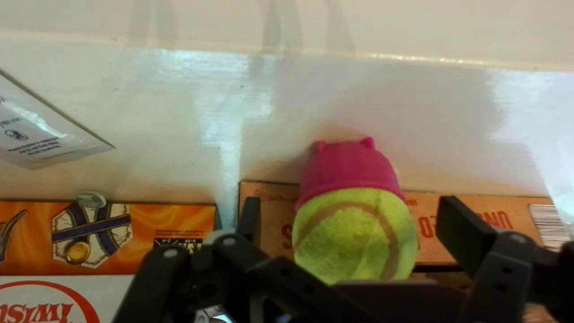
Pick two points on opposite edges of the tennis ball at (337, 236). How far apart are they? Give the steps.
Real span ≈ 6.0 cm
Edge pixels: (292, 239), (416, 231)
Span in the image = √((416 - 292)² + (239 - 231)²) = 124 px
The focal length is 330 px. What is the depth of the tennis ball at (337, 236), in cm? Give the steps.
Depth = focal length · real span / span in the image = 330 · 6.0 / 124 = 16.0 cm
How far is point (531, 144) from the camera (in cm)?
19.2
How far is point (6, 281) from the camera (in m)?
0.200
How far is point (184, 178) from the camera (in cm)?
21.6
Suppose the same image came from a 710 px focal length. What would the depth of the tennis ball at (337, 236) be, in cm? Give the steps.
Depth = focal length · real span / span in the image = 710 · 6.0 / 124 = 34.4 cm
